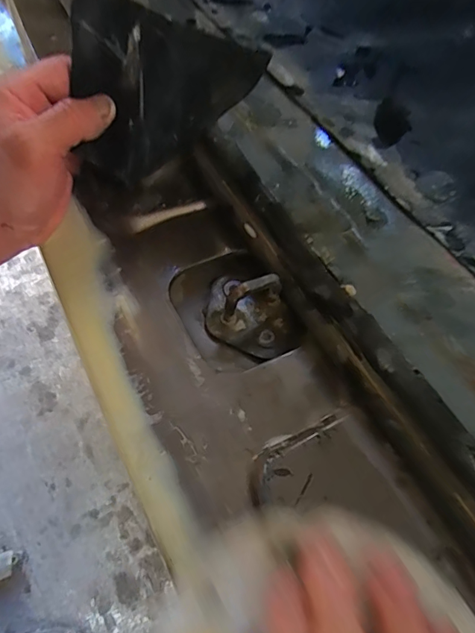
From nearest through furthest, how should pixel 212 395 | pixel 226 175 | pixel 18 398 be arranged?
pixel 212 395 → pixel 226 175 → pixel 18 398

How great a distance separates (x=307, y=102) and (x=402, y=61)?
0.110 metres

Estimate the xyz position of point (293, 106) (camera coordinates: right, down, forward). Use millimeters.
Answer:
(37, -145, 331)

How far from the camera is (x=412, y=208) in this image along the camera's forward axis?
275 millimetres

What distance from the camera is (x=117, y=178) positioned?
31.7 centimetres

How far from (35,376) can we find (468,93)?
0.721 metres

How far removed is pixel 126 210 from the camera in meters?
0.311

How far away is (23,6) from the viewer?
483 mm

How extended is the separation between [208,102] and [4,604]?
0.666 meters

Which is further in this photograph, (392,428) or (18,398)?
(18,398)

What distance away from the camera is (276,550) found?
19.4 cm

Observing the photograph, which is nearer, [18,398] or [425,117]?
[425,117]

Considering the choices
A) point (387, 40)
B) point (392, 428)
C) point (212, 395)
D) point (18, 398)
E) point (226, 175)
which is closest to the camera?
point (392, 428)

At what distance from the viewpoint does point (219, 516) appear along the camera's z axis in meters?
0.209

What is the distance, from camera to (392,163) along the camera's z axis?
0.298 metres

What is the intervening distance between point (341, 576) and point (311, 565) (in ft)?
0.042

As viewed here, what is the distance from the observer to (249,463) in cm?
22.3

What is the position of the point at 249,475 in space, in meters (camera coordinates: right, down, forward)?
(0.005, 0.080, 0.218)

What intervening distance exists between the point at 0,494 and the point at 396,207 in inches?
26.67

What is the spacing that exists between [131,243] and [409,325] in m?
0.186

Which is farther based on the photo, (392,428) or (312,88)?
(312,88)

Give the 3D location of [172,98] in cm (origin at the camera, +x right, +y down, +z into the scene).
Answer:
(-4.0, -12.8, 27.7)

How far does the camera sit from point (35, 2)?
487 millimetres
